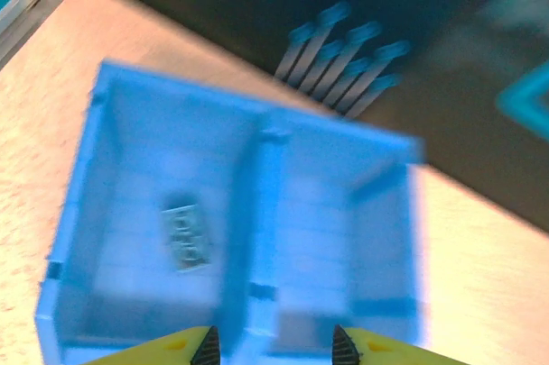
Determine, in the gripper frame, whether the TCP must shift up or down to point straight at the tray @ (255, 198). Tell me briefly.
It's down in the gripper's frame.
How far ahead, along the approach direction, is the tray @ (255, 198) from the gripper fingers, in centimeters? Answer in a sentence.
Ignoring sideways offset, the tray @ (255, 198) is ahead of the fingertips along the tool axis by 21.1 centimeters.
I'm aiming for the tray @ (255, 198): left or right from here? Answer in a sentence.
To center on the tray @ (255, 198), the arm must translate left.
